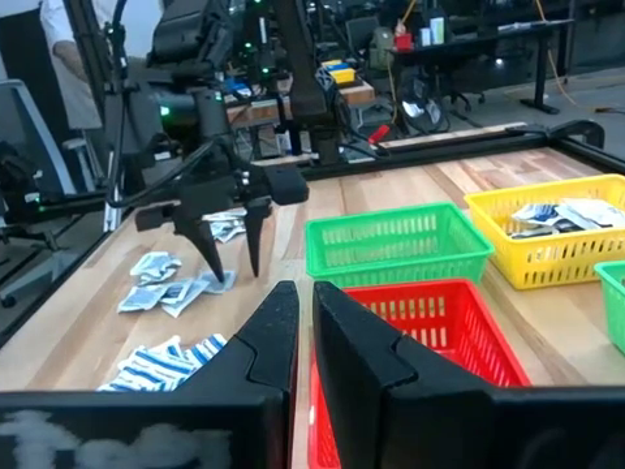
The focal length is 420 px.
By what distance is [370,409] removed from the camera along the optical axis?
0.068m

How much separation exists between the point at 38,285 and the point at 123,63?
7.527ft

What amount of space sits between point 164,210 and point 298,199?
0.135m

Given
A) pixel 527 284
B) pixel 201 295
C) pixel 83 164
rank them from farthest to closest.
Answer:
pixel 83 164
pixel 201 295
pixel 527 284

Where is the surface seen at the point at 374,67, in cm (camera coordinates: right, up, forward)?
(59.1, 163.2, 419.1)

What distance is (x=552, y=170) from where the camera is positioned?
63.9 centimetres

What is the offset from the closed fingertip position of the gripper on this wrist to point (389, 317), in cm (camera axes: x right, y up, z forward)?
(5.7, -4.3, 21.1)

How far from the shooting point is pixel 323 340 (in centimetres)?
9.0

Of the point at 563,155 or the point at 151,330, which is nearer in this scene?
the point at 151,330

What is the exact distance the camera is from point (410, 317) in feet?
1.044

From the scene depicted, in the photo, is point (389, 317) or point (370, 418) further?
point (389, 317)

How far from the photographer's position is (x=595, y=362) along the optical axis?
11.86 inches

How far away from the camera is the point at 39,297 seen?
48.6 centimetres

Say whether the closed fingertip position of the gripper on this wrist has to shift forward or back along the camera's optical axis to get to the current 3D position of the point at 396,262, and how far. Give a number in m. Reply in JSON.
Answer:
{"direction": "forward", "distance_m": 0.238}

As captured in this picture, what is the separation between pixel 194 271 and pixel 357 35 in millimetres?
4395

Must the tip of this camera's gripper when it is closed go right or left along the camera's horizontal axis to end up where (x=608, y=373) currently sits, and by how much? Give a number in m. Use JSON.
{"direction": "right", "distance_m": 0.192}

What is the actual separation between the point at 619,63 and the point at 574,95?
1.050 metres

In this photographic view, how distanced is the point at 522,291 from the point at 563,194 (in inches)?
5.20

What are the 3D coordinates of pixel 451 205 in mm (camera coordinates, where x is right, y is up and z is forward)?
(136, 29, 435)

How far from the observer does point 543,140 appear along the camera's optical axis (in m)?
0.742

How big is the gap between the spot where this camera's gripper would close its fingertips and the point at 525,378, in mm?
169

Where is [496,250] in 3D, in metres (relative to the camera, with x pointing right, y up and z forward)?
(0.165, -0.015, 0.399)

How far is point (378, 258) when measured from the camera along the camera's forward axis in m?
0.458

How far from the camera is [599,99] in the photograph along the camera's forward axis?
14.432 feet

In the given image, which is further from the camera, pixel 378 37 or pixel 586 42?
pixel 586 42

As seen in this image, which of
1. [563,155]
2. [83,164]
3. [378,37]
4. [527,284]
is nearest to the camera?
[527,284]

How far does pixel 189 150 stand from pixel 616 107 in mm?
4750
